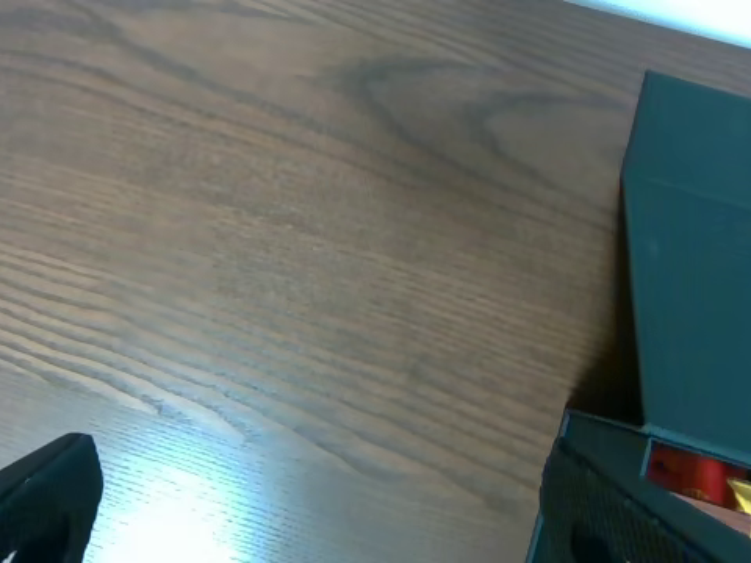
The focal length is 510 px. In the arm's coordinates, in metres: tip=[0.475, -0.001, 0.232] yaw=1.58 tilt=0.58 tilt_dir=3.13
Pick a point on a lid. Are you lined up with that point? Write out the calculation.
Lid: pixel (717, 169)
Spot straight below the gripper: (307, 378)
Gap right in the image ≈ 0.279 m
Gap up in the image ≈ 0.144 m
Image right, in the arm's axes = (cos(yaw), sin(yaw)) = (cos(1.58), sin(1.58)) = (-0.009, 1.000)
Image up, in the arm's axes = (-sin(yaw), cos(yaw)) = (-1.000, -0.009)
Move = gap right × image right + gap up × image up = 0.279 × (-0.009, 1.000) + 0.144 × (-1.000, -0.009) = (-0.147, 0.278) m
New position = tip + move = (0.475, -0.001) + (-0.147, 0.278) = (0.328, 0.277) m
Length of the move = √((-0.147)² + 0.278²) = 0.314 m
Lined up (within 0.02 m)? 0.314 ≥ 0.02, so no
